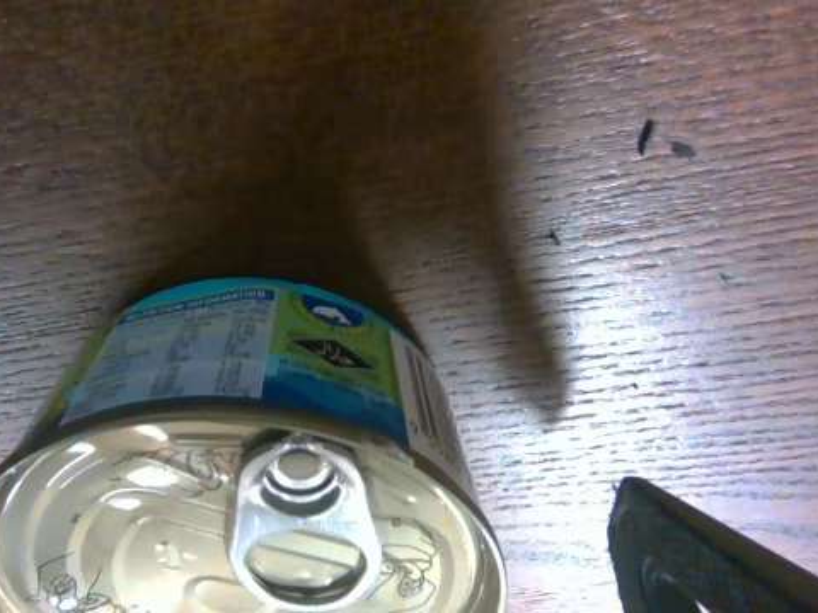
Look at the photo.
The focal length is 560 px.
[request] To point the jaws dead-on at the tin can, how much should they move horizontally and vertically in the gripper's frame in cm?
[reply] 1.2 left, 2.2 up
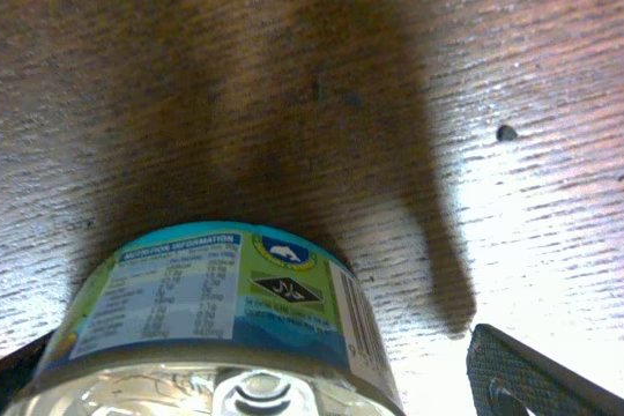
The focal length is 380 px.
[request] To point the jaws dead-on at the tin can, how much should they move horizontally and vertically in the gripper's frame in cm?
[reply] 0.9 left, 3.0 up
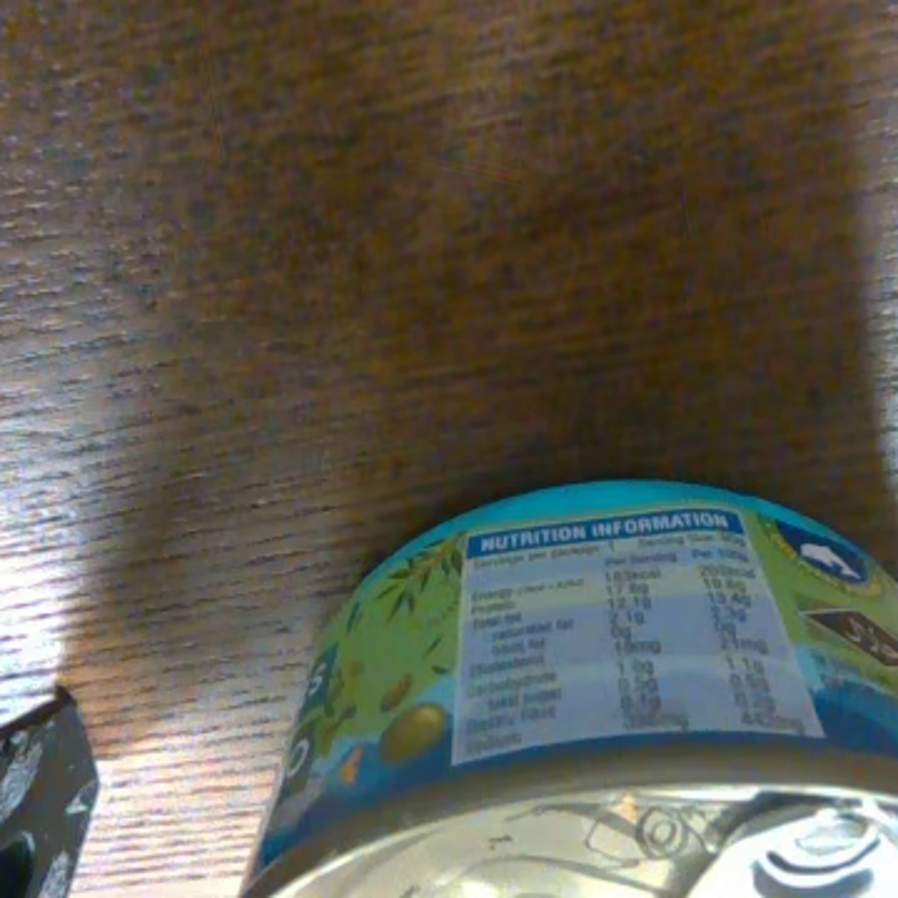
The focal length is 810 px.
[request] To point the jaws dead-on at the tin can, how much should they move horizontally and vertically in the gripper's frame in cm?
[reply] 0.9 right, 3.1 up
